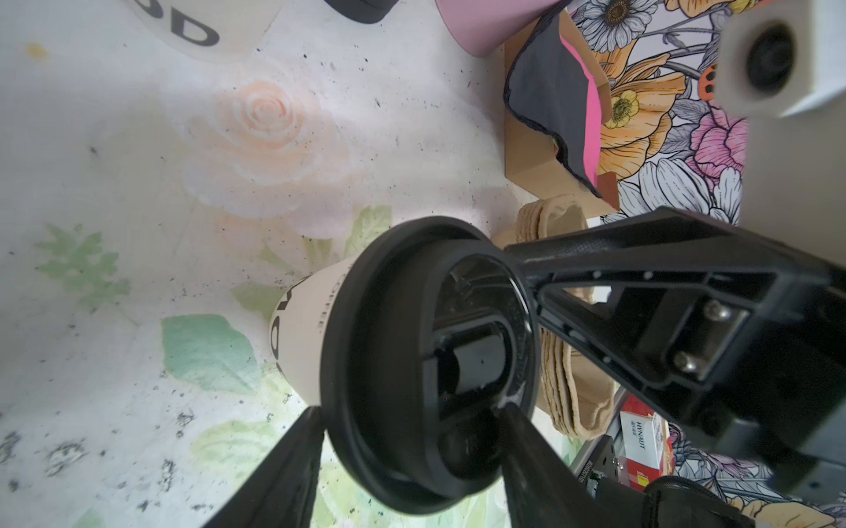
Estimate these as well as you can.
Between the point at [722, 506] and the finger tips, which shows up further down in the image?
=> The point at [722, 506] is further down in the image.
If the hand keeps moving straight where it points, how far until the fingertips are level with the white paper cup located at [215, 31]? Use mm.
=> 109mm or so.
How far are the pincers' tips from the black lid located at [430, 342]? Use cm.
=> I estimate 3.8cm.
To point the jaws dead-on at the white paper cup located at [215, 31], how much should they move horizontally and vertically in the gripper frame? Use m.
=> The alignment correction needed for the white paper cup located at [215, 31] in the gripper frame is 0.095m left and 0.114m up.
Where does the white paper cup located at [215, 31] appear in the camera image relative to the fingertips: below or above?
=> In the camera image, the white paper cup located at [215, 31] is above the fingertips.
